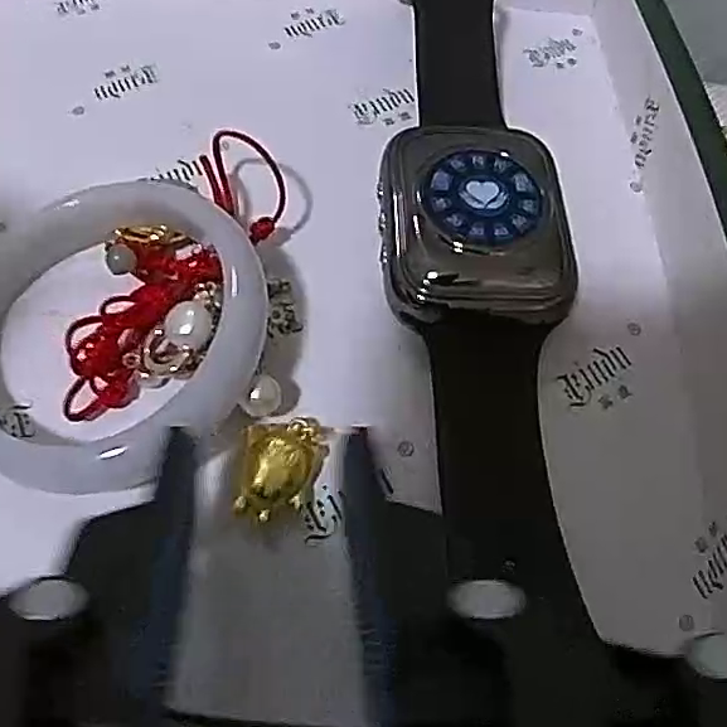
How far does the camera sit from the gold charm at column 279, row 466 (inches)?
It's roughly 5.3 in from the lens.

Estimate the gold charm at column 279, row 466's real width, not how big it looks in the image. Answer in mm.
Something like 15 mm.

